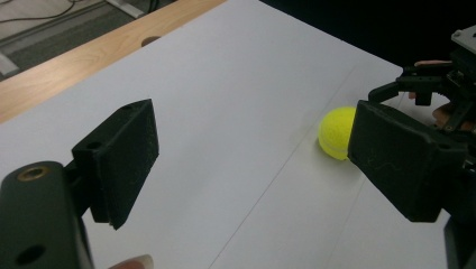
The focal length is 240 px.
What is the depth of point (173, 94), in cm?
35.6
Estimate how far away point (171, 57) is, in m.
0.403
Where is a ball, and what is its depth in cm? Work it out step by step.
Pixel: (336, 133)
Opposite edges: (330, 156), (339, 107)
Span in the image = sqrt((339 - 330)^2 + (156 - 107)^2) = 50 px
Physical span: about 6.0 cm
Distance from the camera = focal length * physical span / span in the image = 240 * 6.0 / 50 = 28.8 cm
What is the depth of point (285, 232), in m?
0.257
